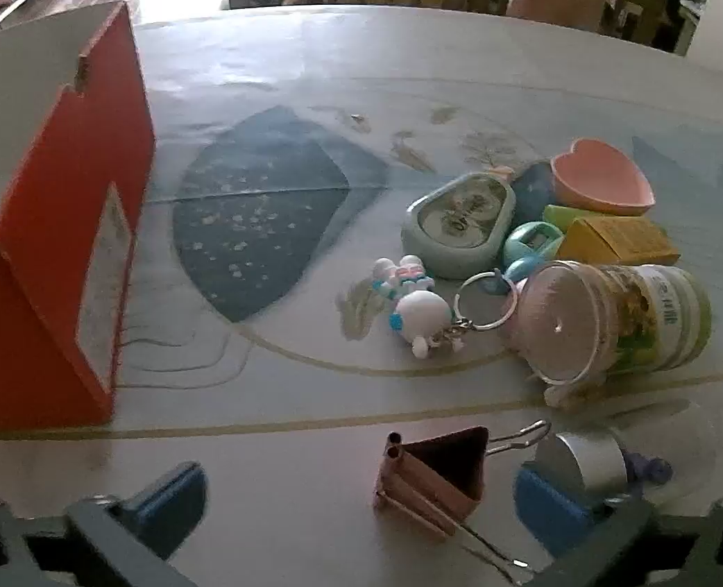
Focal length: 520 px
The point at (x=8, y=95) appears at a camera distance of 0.265 m.
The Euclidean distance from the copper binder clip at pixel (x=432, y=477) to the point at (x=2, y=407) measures 0.172 m.
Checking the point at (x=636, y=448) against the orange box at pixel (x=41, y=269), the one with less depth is the orange box at pixel (x=41, y=269).
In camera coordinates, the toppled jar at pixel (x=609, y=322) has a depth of 0.162 m.
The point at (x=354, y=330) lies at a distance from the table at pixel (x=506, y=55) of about 0.362 m.
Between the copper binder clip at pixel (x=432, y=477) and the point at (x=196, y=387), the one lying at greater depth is the point at (x=196, y=387).
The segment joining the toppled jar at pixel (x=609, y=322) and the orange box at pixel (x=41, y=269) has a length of 0.189 m.
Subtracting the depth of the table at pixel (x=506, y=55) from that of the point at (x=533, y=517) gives -0.335 m.
